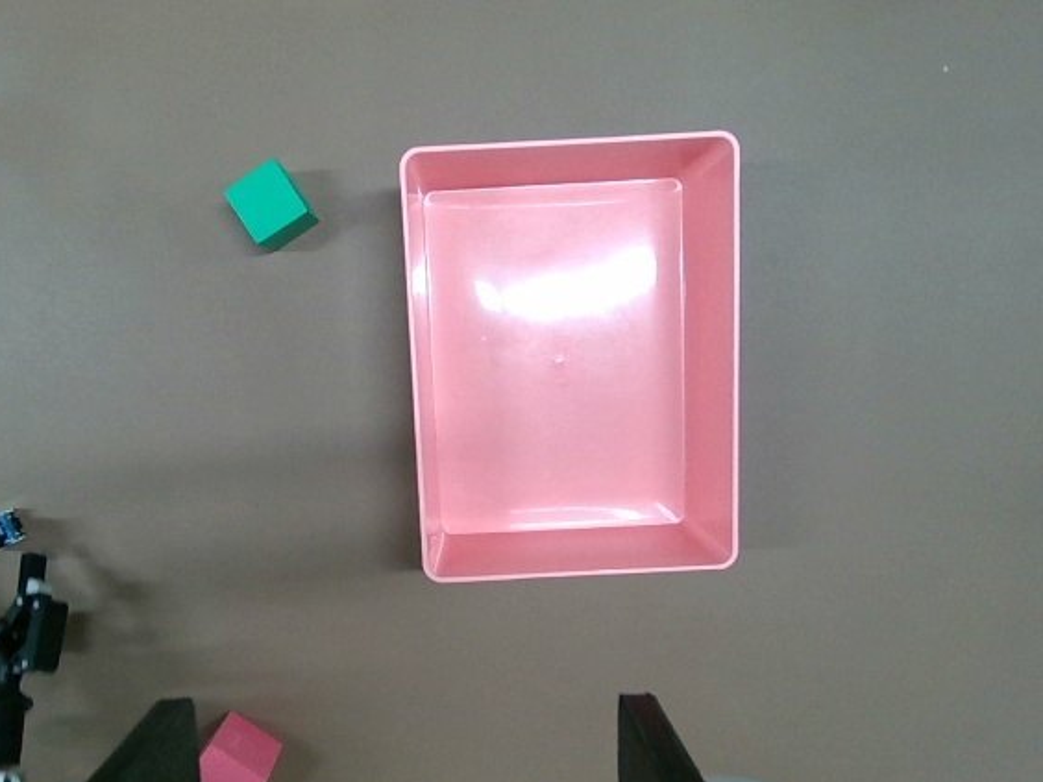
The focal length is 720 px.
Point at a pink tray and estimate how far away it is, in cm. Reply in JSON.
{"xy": [705, 350], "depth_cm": 57.8}
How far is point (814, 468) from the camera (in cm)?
63.1
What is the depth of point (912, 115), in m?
0.585
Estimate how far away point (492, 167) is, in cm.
54.9
